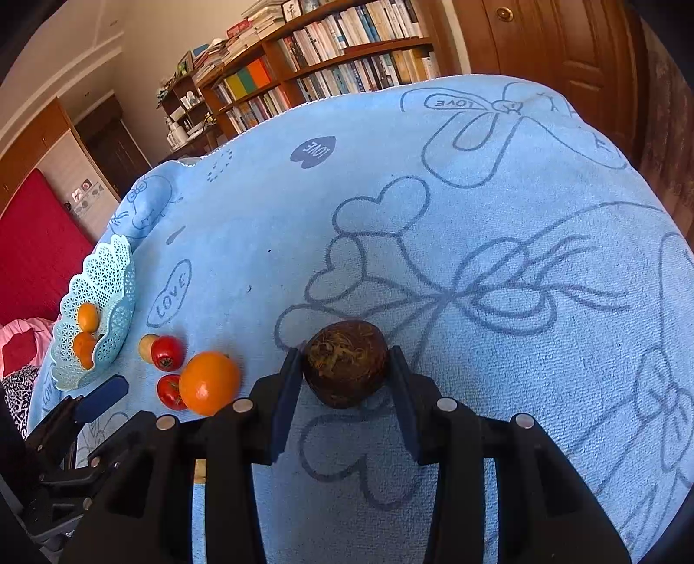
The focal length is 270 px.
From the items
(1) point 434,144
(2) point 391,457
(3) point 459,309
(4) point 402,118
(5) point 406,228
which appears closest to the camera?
(2) point 391,457

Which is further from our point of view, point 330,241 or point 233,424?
point 330,241

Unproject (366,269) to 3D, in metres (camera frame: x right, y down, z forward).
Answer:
(0.013, -0.010, 0.164)

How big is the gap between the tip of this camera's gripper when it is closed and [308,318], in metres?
0.04

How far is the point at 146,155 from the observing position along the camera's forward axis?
3.60m

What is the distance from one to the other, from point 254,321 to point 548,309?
0.591 ft

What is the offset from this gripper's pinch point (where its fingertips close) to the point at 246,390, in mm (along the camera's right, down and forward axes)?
(-60, 26, 14)

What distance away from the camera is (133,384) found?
0.590 ft

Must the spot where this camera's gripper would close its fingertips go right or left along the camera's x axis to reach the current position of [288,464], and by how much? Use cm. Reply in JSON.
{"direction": "left", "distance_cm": 2.9}

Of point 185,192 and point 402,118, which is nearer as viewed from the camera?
point 402,118

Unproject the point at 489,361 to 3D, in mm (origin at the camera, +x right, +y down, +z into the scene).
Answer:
(68, 35, 109)

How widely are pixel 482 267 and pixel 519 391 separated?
0.07 m

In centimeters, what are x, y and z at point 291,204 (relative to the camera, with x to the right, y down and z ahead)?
(-5.0, -7.7, 24.0)

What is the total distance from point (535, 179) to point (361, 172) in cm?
15.3

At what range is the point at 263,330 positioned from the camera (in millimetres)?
167

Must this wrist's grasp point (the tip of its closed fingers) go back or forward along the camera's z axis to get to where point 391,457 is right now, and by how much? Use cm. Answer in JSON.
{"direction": "back", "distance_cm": 3.0}

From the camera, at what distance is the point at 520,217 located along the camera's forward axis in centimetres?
14.6

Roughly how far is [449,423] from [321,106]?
0.45m

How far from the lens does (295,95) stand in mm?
1145

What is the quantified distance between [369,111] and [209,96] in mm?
1849

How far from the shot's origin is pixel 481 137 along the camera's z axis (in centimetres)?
19.9

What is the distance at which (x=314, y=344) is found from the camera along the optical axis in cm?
11.8

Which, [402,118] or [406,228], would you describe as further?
[402,118]

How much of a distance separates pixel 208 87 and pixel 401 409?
7.141 ft

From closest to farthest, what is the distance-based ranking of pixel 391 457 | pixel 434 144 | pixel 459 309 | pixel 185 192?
pixel 391 457
pixel 459 309
pixel 434 144
pixel 185 192

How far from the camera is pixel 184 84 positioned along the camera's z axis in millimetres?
1551

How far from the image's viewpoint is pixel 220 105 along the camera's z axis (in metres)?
1.47
